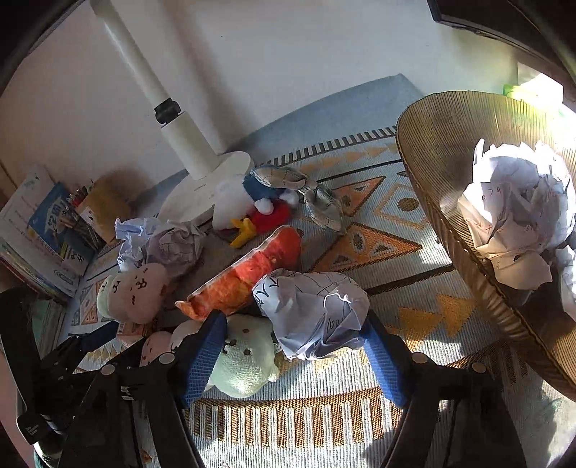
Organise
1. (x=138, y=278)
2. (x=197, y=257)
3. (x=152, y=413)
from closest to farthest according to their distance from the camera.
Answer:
(x=152, y=413)
(x=138, y=278)
(x=197, y=257)

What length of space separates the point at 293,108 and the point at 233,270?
11.35 inches

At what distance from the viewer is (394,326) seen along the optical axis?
11.1 cm

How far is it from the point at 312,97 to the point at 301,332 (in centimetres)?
32.6

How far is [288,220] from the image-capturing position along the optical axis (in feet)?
0.63

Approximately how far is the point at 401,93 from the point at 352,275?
0.959 feet

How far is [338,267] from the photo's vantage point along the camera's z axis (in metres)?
0.15

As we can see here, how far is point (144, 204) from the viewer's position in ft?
1.23

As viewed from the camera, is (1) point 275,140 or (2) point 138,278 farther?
(1) point 275,140

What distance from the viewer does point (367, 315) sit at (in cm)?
9.8

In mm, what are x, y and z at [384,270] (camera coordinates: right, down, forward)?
(61, 10, 135)

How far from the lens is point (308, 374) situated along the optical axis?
0.370 feet

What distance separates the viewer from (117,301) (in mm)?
140

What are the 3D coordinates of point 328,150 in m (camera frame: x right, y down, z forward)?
(0.045, -0.127, 0.245)

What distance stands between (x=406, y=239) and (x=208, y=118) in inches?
12.97

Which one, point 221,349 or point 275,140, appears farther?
point 275,140

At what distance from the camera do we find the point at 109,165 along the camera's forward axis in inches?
12.33

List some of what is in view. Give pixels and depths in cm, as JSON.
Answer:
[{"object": "orange snack bag", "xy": [248, 274], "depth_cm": 11.9}, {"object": "crumpled paper ball", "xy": [313, 317], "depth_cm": 9.5}, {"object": "pale green plush", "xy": [245, 360], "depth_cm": 10.4}, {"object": "ribbed golden bowl", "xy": [443, 180], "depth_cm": 12.9}]
